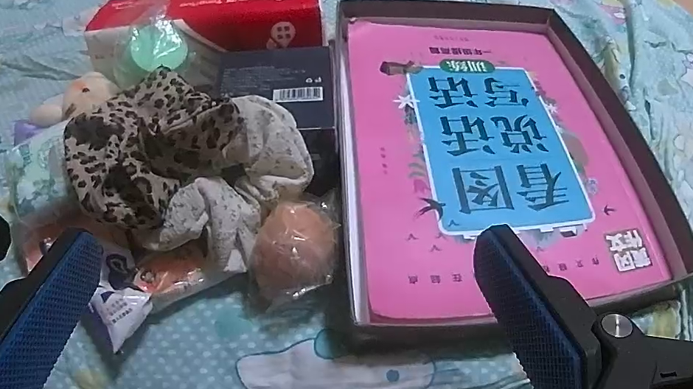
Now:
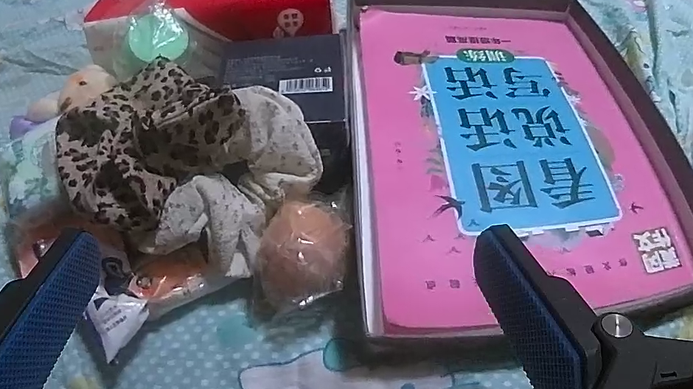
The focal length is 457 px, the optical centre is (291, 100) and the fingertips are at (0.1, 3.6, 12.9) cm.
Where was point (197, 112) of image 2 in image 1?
[200, 120]
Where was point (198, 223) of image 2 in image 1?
[200, 222]
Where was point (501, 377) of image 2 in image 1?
[479, 364]
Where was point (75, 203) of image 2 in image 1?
[84, 203]
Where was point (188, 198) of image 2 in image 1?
[190, 198]
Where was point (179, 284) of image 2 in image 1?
[180, 279]
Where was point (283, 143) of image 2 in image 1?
[277, 148]
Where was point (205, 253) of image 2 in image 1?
[204, 249]
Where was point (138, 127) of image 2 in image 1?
[145, 133]
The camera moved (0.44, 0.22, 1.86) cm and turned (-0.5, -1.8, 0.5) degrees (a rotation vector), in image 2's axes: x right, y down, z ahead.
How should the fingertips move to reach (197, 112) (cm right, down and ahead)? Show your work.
Same point in image 1: (200, 120)
Lens distortion: small
Without the rotation = (200, 120) rotated by (0.5, 1.8, -0.5) degrees = (215, 117)
Disparity in x = 215 - 197 = 18 px
Pixels from centre = 215 - 291 = -76 px
Depth = (focal length * move right - pixels from centre * move ahead) / disparity = (457 * 0.44 - (-76) * 1.86) / 18 = (201.08 - (-141.36)) / 18 = 342.44 / 18 = 19.0 cm
Right of the camera = (x - centre x) * depth / focal length = (197 - 291) * 19.0 / 457 = -3.9 cm
Down from the camera = (y - centre y) * depth / focal length = (112 - 100) * 19.0 / 457 = 0.5 cm
From the fingertips = (right, down, depth) - fingertips = (-3.9, 0.5, 19.0) - (0.1, 3.6, 12.9) = (-4.0, -3.1, 6.1) cm
Is that point where the fingertips would close? no
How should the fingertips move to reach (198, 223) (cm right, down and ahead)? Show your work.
Same point in image 1: (200, 222)
Lens distortion: small
Without the rotation = (200, 222) rotated by (0.5, 1.8, -0.5) degrees = (216, 218)
Disparity in x = 216 - 198 = 18 px
Pixels from centre = 216 - 291 = -75 px
Depth = (focal length * move right - pixels from centre * move ahead) / disparity = (457 * 0.44 - (-75) * 1.86) / 18 = (201.08 - (-139.5)) / 18 = 340.58 / 18 = 18.9 cm
Right of the camera ≈ -4.0 cm
Down from the camera ≈ 5.3 cm
From the fingertips = (right, down, depth) - fingertips = (-4.0, 5.3, 18.9) - (0.1, 3.6, 12.9) = (-4.1, 1.7, 6.0) cm
Is that point where the fingertips would close? no
